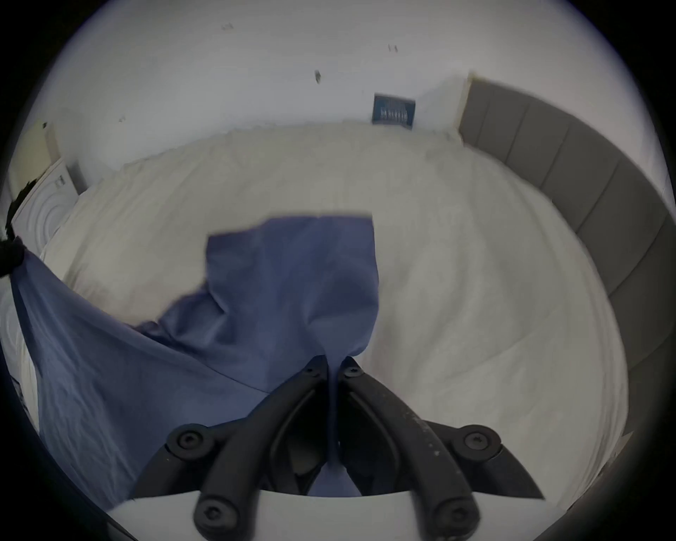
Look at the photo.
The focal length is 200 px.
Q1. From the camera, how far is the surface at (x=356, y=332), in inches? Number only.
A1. 5.6

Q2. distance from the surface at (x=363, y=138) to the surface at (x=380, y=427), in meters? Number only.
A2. 0.543

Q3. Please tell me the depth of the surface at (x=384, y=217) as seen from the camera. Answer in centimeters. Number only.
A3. 22.4

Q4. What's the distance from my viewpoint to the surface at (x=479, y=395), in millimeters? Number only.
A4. 116

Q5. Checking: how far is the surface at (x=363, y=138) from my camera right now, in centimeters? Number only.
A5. 43.0

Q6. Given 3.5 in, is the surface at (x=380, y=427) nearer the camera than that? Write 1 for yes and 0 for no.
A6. 1

